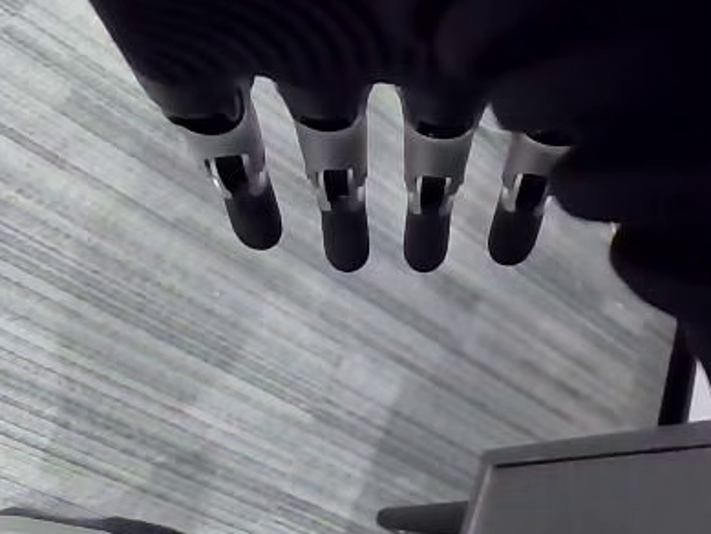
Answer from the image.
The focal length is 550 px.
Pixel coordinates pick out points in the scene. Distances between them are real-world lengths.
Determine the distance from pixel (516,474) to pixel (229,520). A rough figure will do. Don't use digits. thirty-four centimetres
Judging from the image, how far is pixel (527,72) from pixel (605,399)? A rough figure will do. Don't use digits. eighty-five centimetres
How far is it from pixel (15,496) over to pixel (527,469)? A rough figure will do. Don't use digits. forty-seven centimetres
